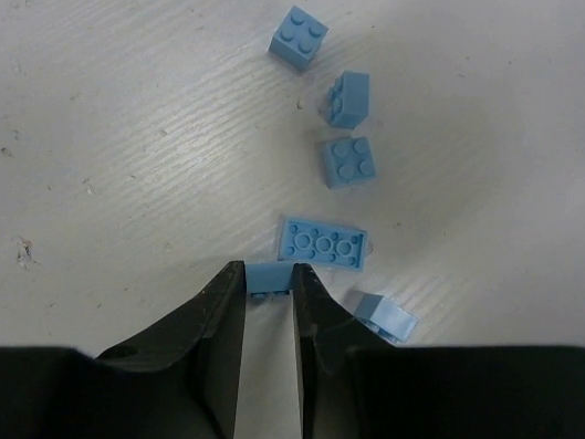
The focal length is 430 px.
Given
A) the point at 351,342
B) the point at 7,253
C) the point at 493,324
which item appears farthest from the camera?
the point at 493,324

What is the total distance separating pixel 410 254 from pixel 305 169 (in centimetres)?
5.3

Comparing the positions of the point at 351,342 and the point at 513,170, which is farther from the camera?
the point at 513,170

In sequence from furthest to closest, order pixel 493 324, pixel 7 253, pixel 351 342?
pixel 493 324
pixel 7 253
pixel 351 342

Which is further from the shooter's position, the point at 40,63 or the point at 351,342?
the point at 40,63

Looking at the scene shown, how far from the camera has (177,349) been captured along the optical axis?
0.075m

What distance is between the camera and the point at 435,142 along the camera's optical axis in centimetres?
17.8

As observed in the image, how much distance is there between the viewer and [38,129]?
0.147m

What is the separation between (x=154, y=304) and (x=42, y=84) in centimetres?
8.5

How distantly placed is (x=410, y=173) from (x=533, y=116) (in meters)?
0.066

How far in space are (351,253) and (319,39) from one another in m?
0.081

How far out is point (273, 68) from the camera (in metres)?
0.167

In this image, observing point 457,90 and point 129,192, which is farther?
point 457,90

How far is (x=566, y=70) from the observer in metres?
0.196

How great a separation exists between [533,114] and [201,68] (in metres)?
0.143

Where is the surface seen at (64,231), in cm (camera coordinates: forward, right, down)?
(14.5, -7.6, 0.4)

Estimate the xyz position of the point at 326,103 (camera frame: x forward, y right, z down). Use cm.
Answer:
(16.9, 1.3, -4.5)

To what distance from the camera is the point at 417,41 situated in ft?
0.596

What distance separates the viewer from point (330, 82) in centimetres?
17.1

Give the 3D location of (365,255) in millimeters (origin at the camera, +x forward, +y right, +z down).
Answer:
(165, 28, 14)

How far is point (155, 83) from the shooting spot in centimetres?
15.7

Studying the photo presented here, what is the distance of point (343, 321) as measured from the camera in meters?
0.092

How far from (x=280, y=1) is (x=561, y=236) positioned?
0.153 metres
